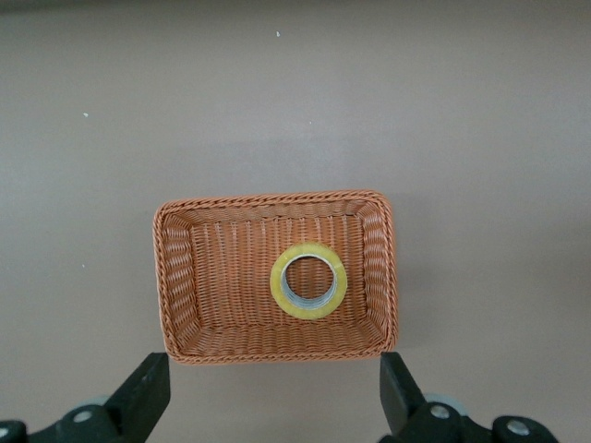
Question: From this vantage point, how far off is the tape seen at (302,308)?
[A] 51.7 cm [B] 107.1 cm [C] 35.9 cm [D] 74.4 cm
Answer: A

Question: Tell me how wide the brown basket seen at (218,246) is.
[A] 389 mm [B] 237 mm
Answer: B

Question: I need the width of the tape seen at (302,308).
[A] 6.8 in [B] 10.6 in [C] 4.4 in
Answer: C

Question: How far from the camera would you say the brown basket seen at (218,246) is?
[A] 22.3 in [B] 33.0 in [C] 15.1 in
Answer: A

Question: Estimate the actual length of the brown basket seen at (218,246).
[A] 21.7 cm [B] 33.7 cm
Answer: B

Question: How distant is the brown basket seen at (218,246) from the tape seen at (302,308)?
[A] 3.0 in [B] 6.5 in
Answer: B

